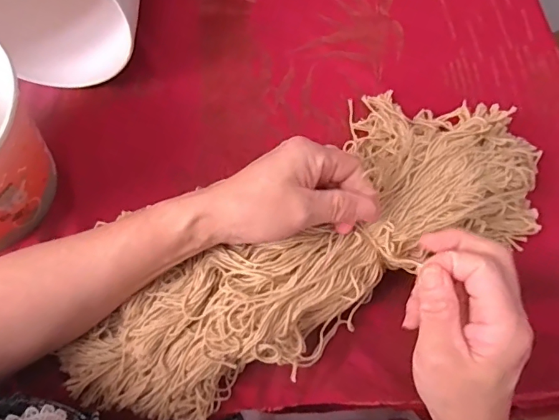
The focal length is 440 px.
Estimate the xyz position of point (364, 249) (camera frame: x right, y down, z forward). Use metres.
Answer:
(0.062, 0.030, 0.350)

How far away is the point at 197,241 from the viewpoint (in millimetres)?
306

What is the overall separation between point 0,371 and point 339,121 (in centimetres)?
36.9

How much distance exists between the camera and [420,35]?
0.51 metres

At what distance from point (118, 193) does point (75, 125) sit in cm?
8.4

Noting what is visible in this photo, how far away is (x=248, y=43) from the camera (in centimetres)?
48.2

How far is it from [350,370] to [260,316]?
103mm

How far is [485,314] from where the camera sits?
0.951 ft

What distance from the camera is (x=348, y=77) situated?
0.48 metres

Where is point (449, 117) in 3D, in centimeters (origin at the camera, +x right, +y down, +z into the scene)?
(15.4, -8.6, 43.9)

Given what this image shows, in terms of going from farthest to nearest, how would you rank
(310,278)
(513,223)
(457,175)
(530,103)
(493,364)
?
(530,103)
(513,223)
(457,175)
(310,278)
(493,364)

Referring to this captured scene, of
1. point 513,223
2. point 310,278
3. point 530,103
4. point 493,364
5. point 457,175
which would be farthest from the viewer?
point 530,103

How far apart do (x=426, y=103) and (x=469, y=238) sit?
7.63 inches

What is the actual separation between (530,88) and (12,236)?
1.735 feet

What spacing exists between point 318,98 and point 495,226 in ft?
0.66

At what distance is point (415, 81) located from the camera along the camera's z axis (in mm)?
485

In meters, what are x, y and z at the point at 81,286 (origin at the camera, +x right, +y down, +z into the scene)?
(-0.136, 0.052, 0.287)

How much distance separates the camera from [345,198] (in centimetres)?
31.5

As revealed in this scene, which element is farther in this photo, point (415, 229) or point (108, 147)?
point (108, 147)

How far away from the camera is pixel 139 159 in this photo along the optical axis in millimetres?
423

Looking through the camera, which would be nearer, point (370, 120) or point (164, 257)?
point (164, 257)

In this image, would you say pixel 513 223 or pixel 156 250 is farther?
pixel 513 223

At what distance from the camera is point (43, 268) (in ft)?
0.92
